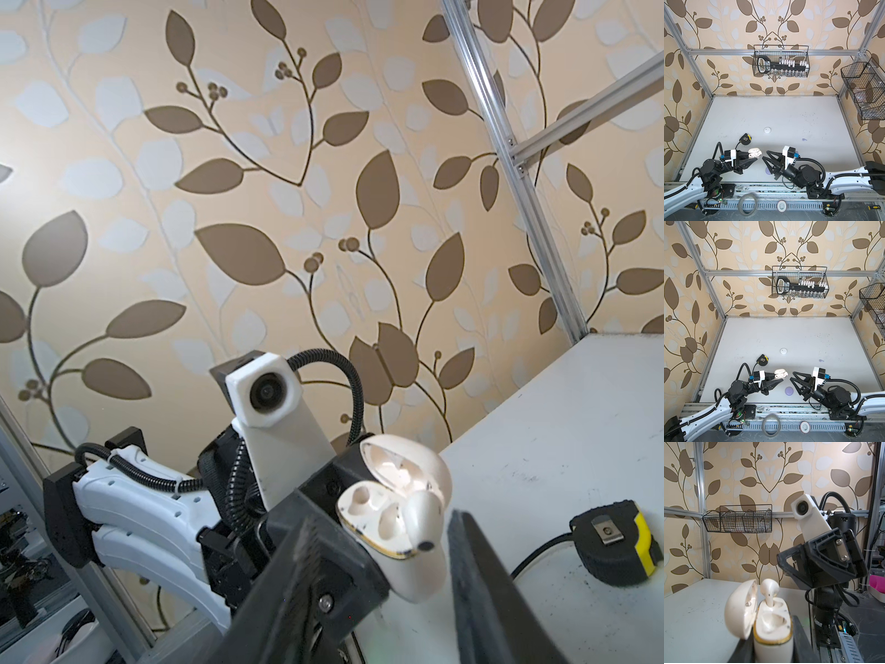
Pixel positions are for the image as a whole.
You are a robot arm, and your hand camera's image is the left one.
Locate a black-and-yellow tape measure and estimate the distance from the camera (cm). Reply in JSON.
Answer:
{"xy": [614, 539], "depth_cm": 32.7}

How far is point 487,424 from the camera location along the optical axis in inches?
27.18

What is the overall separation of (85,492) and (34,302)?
13.23 inches

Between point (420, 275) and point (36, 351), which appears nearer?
point (36, 351)

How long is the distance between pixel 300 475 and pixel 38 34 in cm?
75.2

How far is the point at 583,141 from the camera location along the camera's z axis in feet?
2.125

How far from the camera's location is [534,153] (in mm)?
743

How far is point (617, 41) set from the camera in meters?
0.530

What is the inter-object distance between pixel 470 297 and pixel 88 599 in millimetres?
814

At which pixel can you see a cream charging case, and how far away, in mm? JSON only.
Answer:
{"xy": [404, 552], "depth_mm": 135}

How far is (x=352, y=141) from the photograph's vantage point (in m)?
0.733

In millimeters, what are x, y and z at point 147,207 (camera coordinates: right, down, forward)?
(-293, -191, 654)

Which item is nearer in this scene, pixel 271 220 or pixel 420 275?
pixel 271 220

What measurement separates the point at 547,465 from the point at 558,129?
0.589 m

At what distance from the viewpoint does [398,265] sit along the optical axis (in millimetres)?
754

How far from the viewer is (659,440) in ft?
1.424

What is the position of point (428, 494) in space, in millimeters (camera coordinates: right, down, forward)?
(38, 58, 140)

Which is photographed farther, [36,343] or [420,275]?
[420,275]

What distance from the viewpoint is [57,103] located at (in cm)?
62.5
